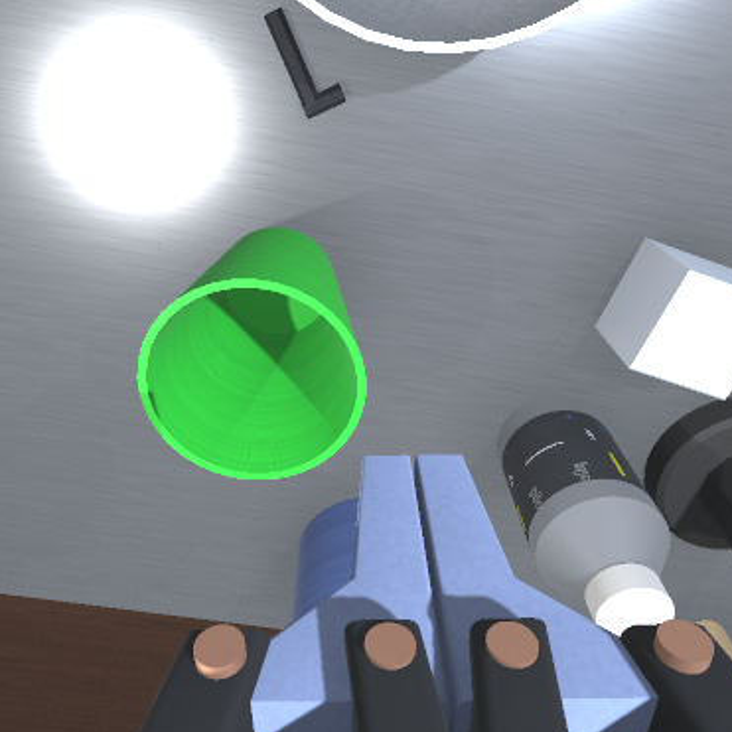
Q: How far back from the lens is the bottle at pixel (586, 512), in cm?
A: 28.8 cm.
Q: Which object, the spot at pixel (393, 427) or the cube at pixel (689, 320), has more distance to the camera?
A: The spot at pixel (393, 427).
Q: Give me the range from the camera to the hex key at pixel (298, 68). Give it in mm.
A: 280 mm.
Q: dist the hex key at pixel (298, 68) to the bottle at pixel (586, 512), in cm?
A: 22.0 cm.
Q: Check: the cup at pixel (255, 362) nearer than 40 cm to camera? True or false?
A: True.
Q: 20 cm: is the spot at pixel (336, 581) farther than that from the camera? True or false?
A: True.
